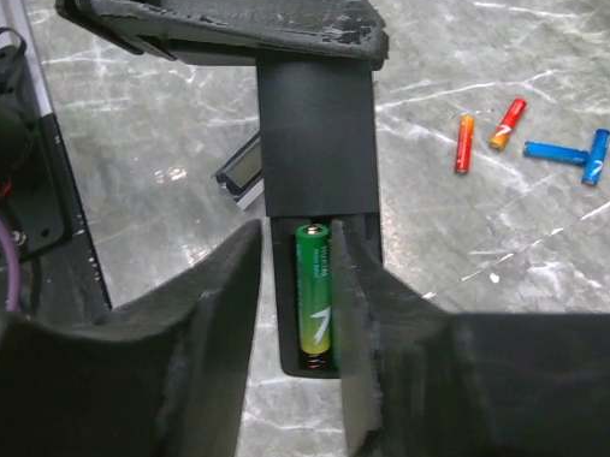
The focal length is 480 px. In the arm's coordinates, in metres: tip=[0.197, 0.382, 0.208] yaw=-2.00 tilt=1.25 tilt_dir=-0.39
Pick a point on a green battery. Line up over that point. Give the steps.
Green battery: pixel (312, 237)
Spot straight below the gripper: (296, 235)
Error right in the picture: about 0.005 m
Error up in the picture: about -0.001 m
Picture right, in the arm's axes = (cos(yaw), sin(yaw)) = (cos(-2.00), sin(-2.00)) = (-0.416, -0.909)
Picture up, in the arm's axes = (-sin(yaw), cos(yaw)) = (0.909, -0.416)
Move = error right * picture right + error up * picture up = 0.005 * (-0.416, -0.909) + (-0.001) * (0.909, -0.416) = (-0.003, -0.004) m
Target = tip + move = (0.197, 0.382) + (-0.003, -0.004) = (0.194, 0.378) m
Length of the move = sqrt((-0.003)^2 + (-0.004)^2) = 0.005 m
Already lined up (within 0.02 m)? 0.005 < 0.02, so yes
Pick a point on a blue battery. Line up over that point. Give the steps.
Blue battery: pixel (593, 170)
Spot straight below the gripper: (296, 235)
Error right in the picture: about 0.182 m
Error up in the picture: about 0.088 m
Picture right, in the arm's axes = (cos(yaw), sin(yaw)) = (cos(-2.00), sin(-2.00)) = (-0.416, -0.909)
Picture up, in the arm's axes = (-sin(yaw), cos(yaw)) = (0.909, -0.416)
Move = error right * picture right + error up * picture up = 0.182 * (-0.416, -0.909) + 0.088 * (0.909, -0.416) = (0.004, -0.202) m
Target = tip + move = (0.197, 0.382) + (0.004, -0.202) = (0.201, 0.180) m
Length of the move = sqrt(0.004^2 + (-0.202)^2) = 0.202 m
Already lined up (within 0.02 m)? 0.202 >= 0.02, so no
